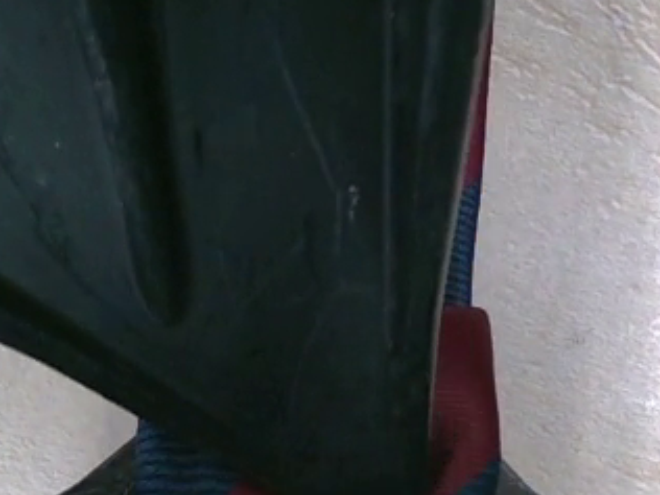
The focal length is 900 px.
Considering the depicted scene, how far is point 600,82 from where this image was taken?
0.517 feet

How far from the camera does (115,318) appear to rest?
0.080 m

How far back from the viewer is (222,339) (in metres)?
0.083

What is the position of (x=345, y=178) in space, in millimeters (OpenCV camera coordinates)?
(1, -5, 73)

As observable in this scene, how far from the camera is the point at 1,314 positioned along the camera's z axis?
7.8 cm

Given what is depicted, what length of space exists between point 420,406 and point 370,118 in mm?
35

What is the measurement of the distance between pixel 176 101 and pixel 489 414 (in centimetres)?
6.5

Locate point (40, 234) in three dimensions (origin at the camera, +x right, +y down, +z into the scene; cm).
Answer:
(-2.4, -0.1, 7.6)

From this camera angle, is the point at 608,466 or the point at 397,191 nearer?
the point at 397,191

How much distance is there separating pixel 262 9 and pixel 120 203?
2.0 cm

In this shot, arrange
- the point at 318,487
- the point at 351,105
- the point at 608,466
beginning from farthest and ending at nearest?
1. the point at 608,466
2. the point at 318,487
3. the point at 351,105

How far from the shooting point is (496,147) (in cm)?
15.7

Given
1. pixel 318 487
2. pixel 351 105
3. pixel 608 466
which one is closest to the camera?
pixel 351 105

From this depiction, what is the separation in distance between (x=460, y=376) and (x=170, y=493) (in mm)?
39

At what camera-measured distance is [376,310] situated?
0.081 metres

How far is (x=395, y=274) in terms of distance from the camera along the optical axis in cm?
7.9

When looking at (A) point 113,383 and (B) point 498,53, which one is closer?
(A) point 113,383

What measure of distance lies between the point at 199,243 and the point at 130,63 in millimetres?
16

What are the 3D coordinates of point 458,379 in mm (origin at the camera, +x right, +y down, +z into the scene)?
(16, 17, 114)

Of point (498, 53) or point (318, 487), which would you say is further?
point (498, 53)

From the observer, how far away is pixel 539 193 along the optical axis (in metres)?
0.156

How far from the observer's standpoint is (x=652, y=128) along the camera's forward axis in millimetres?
157
